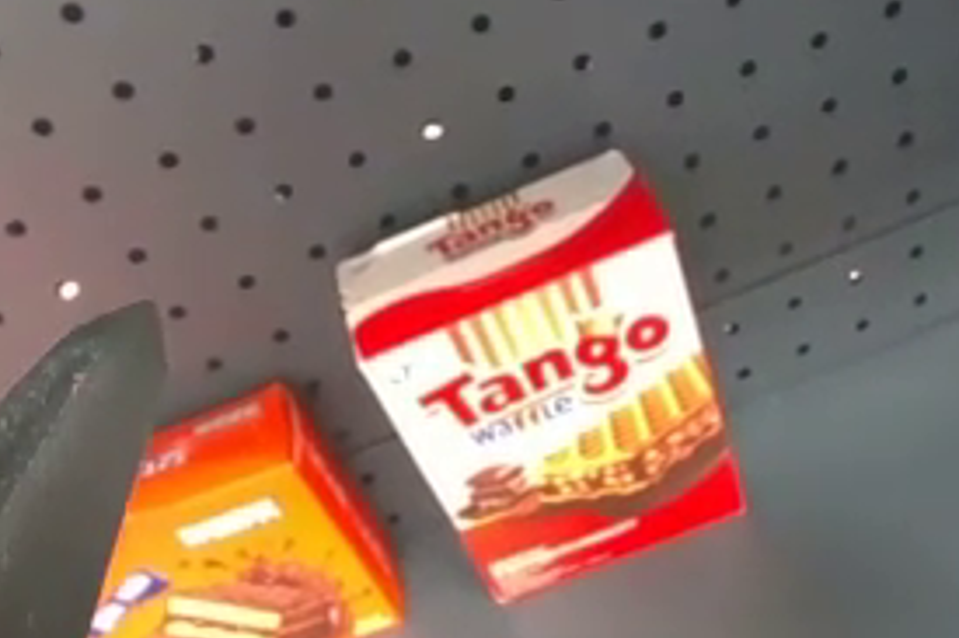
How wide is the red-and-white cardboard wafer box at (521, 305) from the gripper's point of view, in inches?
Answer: Looks like 3.5 in.
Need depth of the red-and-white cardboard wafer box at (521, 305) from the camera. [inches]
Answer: I'd estimate 11.8 in.
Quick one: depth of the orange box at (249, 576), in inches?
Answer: About 13.9 in from the camera.
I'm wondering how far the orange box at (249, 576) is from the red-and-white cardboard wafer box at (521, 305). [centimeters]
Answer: Just about 12.5 cm.
